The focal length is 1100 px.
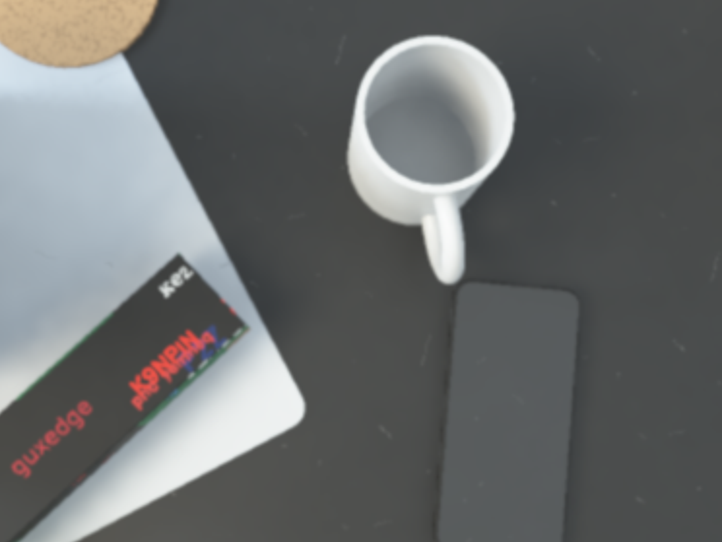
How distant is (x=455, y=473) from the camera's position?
0.558 m

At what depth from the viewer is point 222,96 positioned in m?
0.581

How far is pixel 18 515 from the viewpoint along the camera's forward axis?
1.691 feet

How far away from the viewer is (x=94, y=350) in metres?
0.525

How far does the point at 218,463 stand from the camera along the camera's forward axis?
0.560m

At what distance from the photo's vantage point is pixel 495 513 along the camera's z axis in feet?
1.826

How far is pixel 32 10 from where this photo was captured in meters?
0.576
